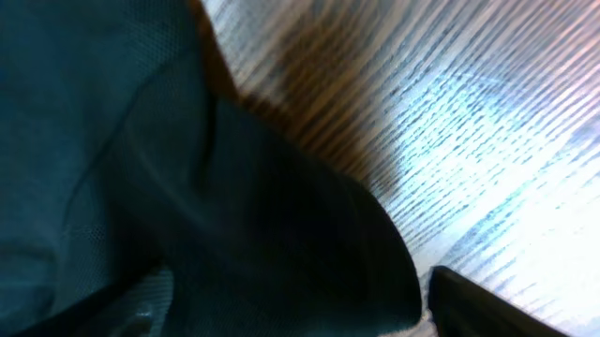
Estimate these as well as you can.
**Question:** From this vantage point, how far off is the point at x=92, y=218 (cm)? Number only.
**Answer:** 10

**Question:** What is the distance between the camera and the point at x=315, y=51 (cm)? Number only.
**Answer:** 9

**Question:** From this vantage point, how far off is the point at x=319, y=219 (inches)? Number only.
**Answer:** 4

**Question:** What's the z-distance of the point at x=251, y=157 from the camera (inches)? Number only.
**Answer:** 4

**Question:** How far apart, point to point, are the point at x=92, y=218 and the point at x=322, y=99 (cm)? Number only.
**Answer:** 8

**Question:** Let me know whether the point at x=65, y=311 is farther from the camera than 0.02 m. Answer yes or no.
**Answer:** Yes.

